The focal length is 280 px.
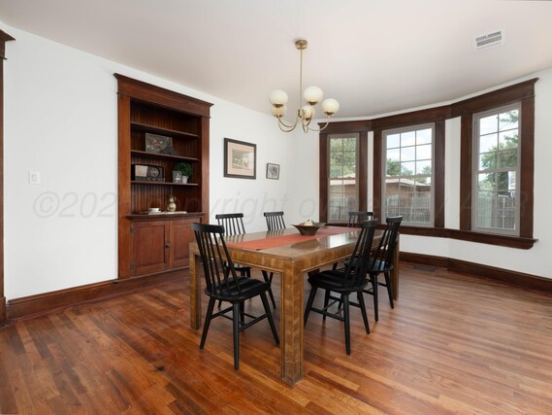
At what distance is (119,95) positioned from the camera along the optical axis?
3.34m

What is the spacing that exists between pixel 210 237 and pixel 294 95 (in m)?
3.02

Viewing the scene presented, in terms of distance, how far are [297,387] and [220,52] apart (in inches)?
123

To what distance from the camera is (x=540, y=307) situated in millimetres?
2935

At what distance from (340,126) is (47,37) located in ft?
14.4

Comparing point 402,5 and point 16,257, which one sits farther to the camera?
point 16,257

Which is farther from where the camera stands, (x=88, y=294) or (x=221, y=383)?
(x=88, y=294)

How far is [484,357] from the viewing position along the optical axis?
6.67 ft

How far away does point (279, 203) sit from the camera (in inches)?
225

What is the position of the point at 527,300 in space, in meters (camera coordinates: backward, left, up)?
(-3.14, -2.82, -1.04)

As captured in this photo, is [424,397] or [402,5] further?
[402,5]

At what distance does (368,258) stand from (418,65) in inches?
97.3

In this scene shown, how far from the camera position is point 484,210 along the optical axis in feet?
13.6

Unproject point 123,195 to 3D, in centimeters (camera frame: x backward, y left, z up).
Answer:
(-339, 180, 14)

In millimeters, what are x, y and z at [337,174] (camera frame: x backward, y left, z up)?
(-5583, -1210, 654)

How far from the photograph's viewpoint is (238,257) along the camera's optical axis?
2.13m

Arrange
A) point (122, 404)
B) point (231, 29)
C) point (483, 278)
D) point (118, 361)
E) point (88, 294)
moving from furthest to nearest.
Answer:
point (483, 278), point (88, 294), point (231, 29), point (118, 361), point (122, 404)

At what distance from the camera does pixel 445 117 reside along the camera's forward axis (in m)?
4.54

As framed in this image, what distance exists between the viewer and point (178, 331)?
2.45 meters

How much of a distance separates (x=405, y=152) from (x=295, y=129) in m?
2.18

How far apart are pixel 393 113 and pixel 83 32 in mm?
4582

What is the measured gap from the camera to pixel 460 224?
4392mm

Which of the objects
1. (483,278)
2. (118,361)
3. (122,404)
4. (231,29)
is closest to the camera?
(122,404)
